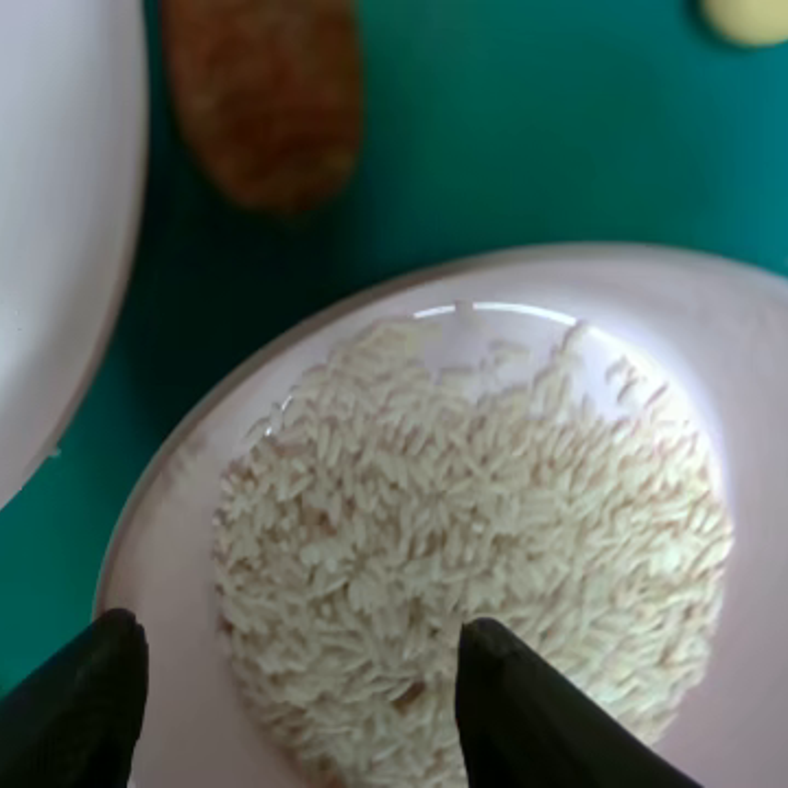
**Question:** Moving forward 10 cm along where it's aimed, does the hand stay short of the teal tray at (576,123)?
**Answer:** No

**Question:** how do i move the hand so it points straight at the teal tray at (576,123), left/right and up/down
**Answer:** It needs 4.5 cm to the right and 6.1 cm up.

